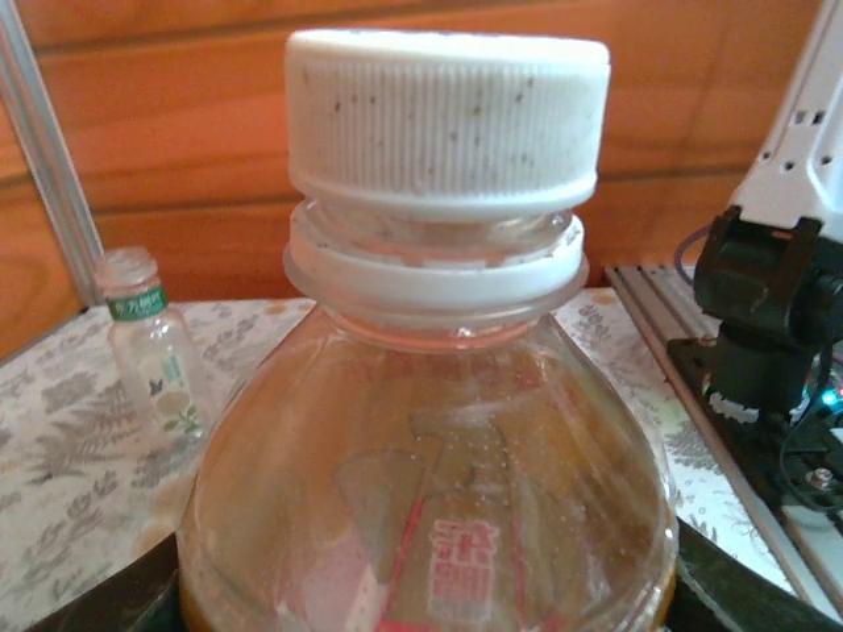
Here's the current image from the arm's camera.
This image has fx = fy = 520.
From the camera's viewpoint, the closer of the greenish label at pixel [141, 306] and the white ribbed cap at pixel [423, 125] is the white ribbed cap.
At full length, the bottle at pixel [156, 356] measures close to 15.5cm.
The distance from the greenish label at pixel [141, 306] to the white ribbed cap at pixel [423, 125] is 38.1cm.
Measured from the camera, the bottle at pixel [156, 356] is 38.3cm away.
